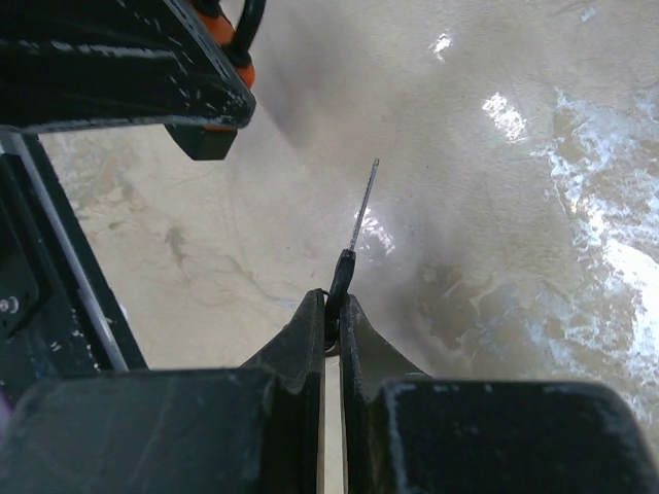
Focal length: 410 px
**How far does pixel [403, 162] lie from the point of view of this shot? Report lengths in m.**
0.181 meters.

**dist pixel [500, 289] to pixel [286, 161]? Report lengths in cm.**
12.0 centimeters.

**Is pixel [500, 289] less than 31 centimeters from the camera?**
Yes.

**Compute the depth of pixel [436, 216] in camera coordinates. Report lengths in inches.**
6.9 inches.

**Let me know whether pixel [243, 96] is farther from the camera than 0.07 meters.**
Yes.

